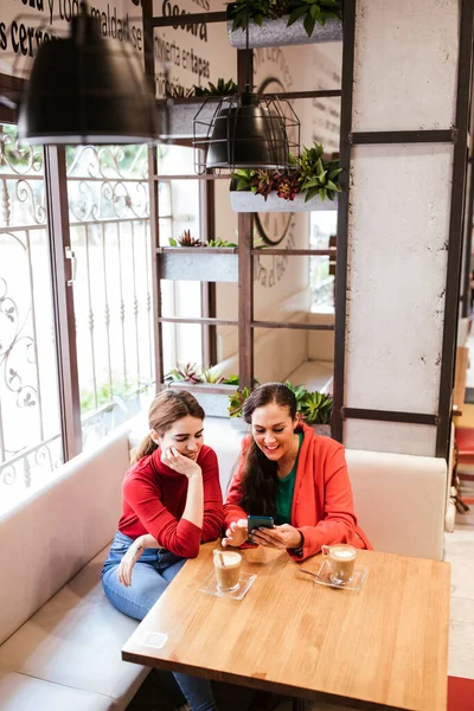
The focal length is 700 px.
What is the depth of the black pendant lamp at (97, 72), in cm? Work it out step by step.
Edge pixels: (84, 0), (84, 144)
Physical size ≈ 25.6 cm
Size in the image = 144 − 0 = 144 px
Depth = focal length × physical size ÷ size in the image = 700 × 25.6 ÷ 144 = 124.4 cm
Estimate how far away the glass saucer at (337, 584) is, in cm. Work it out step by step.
Edge pixels: (316, 573), (364, 581)
Physical size ≈ 15.0 cm
Size in the image = √((364 − 316)² + (581 − 573)²) = 49 px
Depth = focal length × physical size ÷ size in the image = 700 × 15.0 ÷ 49 = 214.3 cm
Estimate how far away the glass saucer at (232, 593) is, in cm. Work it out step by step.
Edge pixels: (200, 590), (256, 576)
Physical size ≈ 17.7 cm
Size in the image = √((256 − 200)² + (590 − 576)²) = 58 px
Depth = focal length × physical size ÷ size in the image = 700 × 17.7 ÷ 58 = 213.6 cm
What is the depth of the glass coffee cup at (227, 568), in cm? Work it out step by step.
Edge pixels: (227, 550), (227, 592)
Physical size ≈ 12.4 cm
Size in the image = 592 − 550 = 42 px
Depth = focal length × physical size ÷ size in the image = 700 × 12.4 ÷ 42 = 206.7 cm
